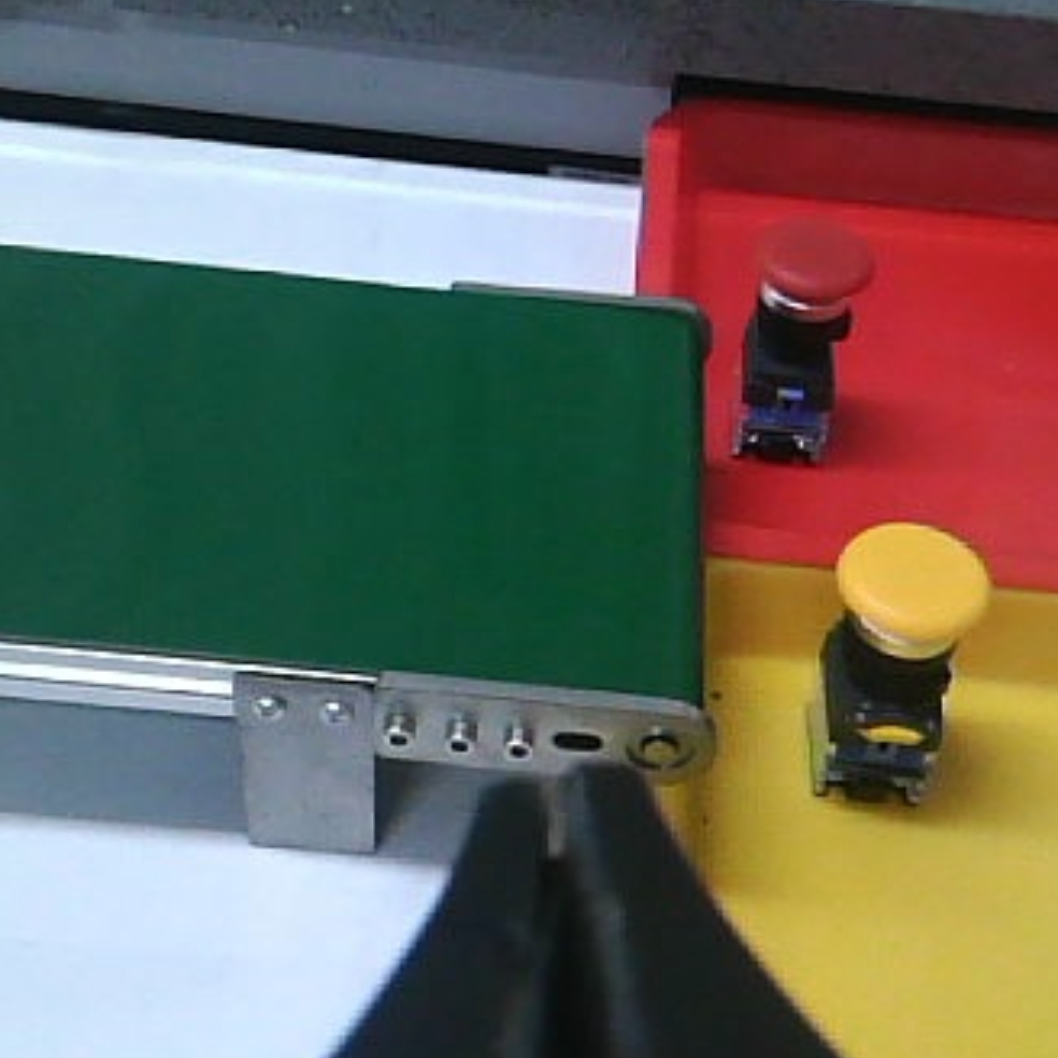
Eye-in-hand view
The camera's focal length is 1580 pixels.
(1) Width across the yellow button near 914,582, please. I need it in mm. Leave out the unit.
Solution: 35
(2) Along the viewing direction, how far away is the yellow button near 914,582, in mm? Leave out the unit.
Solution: 392
